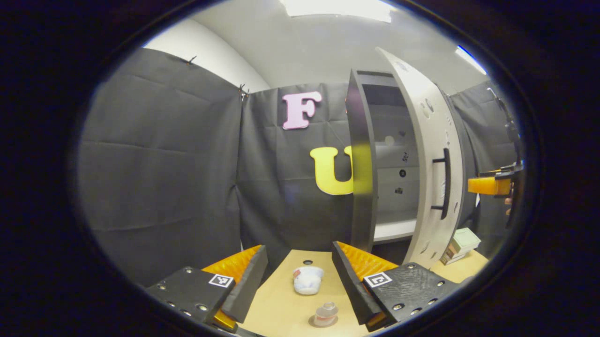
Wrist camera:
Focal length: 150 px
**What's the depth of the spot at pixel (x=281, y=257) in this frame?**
901 mm

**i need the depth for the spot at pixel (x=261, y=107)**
1035 mm

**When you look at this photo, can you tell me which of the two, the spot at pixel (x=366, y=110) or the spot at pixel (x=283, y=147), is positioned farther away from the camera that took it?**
the spot at pixel (x=283, y=147)

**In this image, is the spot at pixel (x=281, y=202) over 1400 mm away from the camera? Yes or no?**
no

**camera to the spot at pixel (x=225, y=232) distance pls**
788 mm

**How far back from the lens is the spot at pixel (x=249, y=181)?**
949 mm

